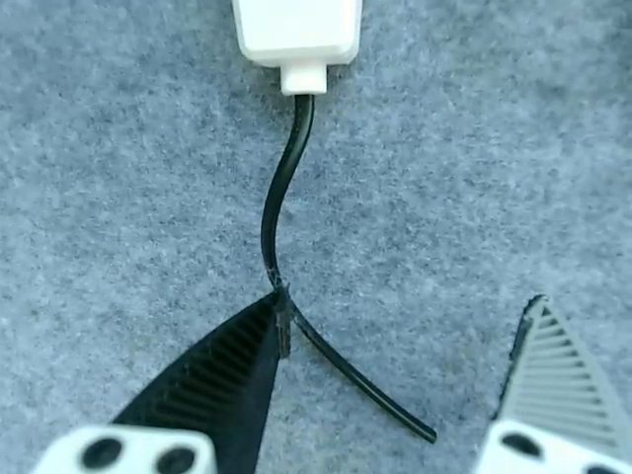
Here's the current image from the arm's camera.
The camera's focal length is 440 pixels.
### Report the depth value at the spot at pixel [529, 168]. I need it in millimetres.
121 millimetres

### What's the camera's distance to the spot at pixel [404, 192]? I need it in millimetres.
129 millimetres

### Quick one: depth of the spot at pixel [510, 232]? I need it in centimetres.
12.7 centimetres

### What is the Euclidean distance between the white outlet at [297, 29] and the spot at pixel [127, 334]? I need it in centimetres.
12.1 centimetres

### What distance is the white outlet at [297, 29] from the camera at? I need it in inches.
4.1 inches

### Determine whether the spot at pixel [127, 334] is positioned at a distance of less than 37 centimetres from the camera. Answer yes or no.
yes

